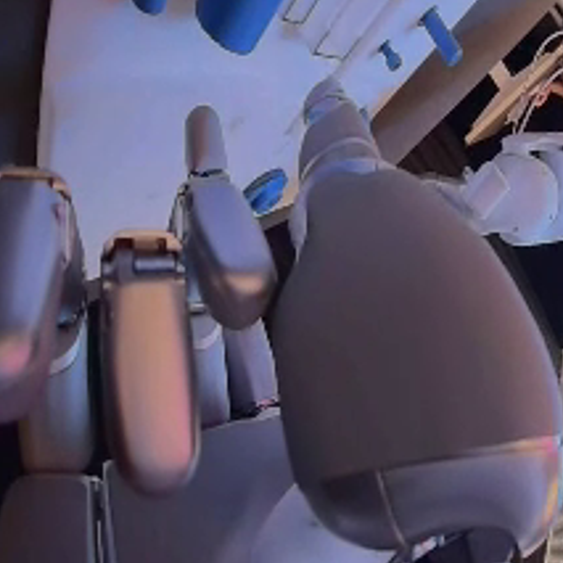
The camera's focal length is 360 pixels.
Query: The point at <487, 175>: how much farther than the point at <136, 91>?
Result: 0.221 m
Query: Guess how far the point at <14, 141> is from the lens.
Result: 0.141 m
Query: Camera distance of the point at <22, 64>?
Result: 0.114 m
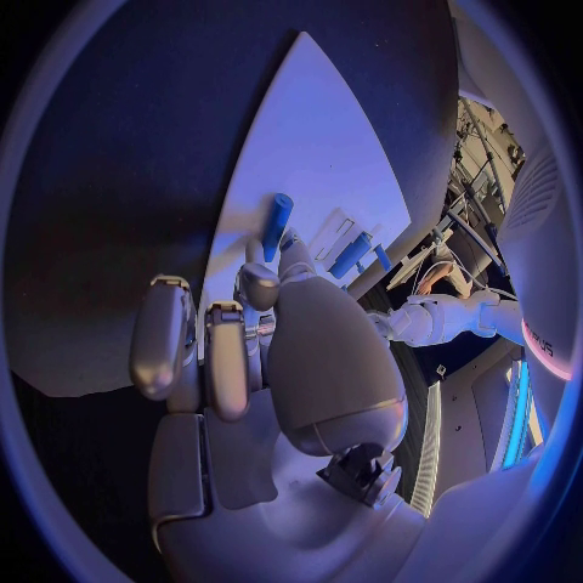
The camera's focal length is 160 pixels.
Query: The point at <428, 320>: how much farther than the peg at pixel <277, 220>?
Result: 0.221 m
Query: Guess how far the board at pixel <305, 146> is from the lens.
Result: 0.089 m
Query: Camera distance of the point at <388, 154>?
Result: 0.121 m
